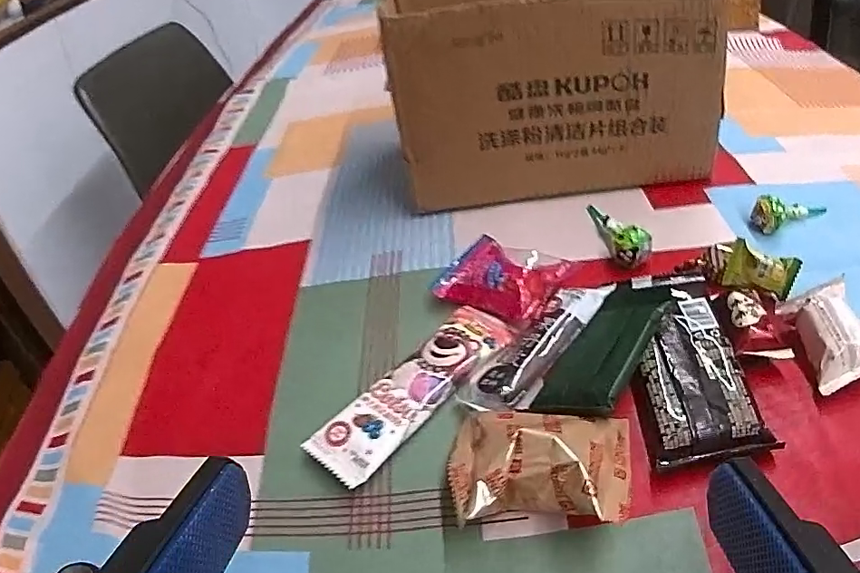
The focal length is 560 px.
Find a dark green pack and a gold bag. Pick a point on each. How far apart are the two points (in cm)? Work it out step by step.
Dark green pack: at (602, 350), depth ≈ 26.4 cm
Gold bag: at (536, 479), depth ≈ 21.2 cm
Difference in the image plane ≈ 5.9 cm
Depth difference = 26.4 - 21.2 = 5.2 cm
Total distance = sqrt(difference in the image plane^2 + depth difference^2) = sqrt(5.9^2 + 5.2^2) = 7.9 cm
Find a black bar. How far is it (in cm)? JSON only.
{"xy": [701, 388], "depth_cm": 24.9}
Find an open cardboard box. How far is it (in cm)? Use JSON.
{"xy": [552, 96], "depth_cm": 34.3}
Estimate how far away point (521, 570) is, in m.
0.21
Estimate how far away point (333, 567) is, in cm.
21.8
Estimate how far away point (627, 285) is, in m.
0.31
